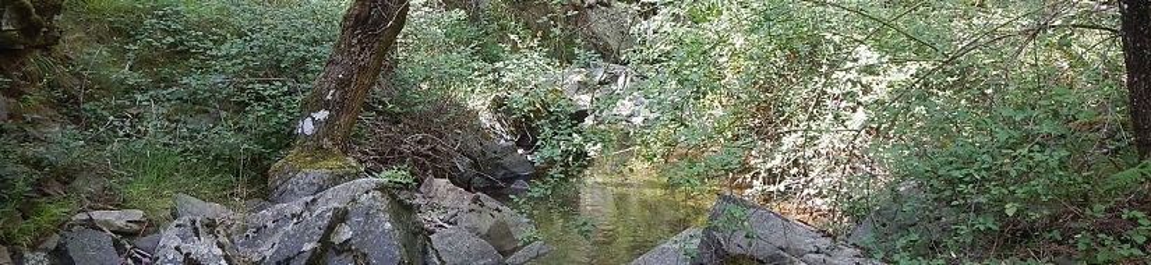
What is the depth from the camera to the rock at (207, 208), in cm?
450.4
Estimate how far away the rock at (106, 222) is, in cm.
401.2
